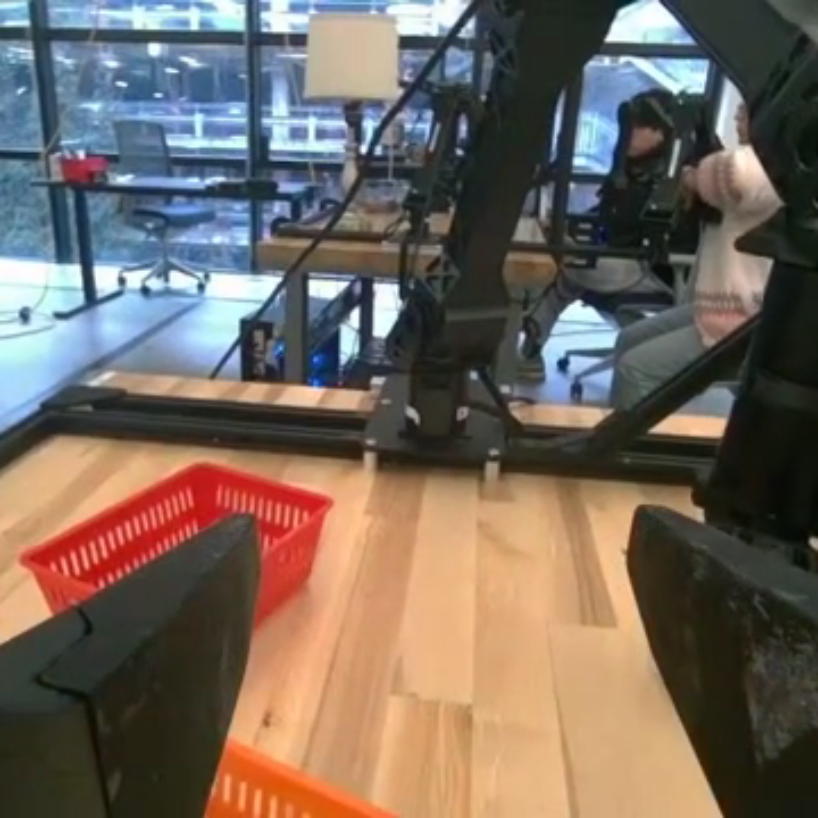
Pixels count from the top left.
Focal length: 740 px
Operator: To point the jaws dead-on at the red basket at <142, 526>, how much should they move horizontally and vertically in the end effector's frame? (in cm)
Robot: left by 16.9 / down by 17.2
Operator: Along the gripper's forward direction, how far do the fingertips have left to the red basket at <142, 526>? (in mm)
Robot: 323
